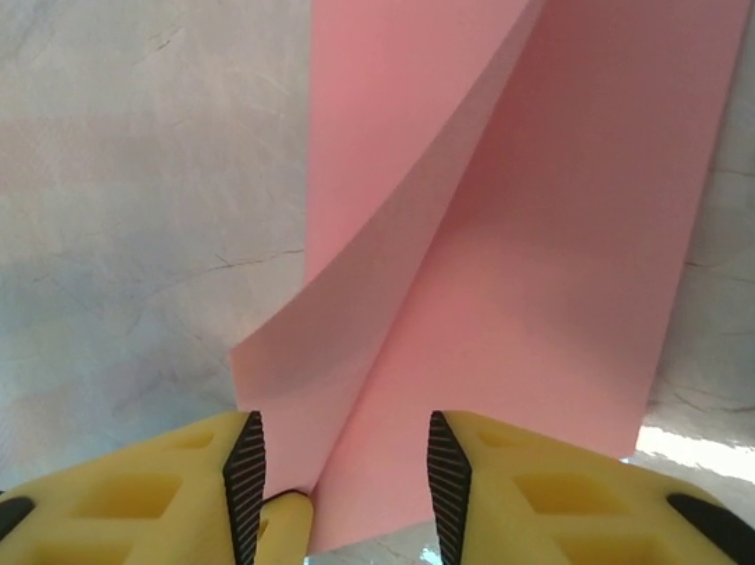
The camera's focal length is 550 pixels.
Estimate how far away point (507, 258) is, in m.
0.12
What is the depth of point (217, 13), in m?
0.17
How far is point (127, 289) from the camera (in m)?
0.24
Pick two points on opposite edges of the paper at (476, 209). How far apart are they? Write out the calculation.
Real span ≈ 9.2 cm
Endpoints: (310, 174), (683, 253)
Span in the image = √((683 - 310)² + (253 - 174)²) = 381 px
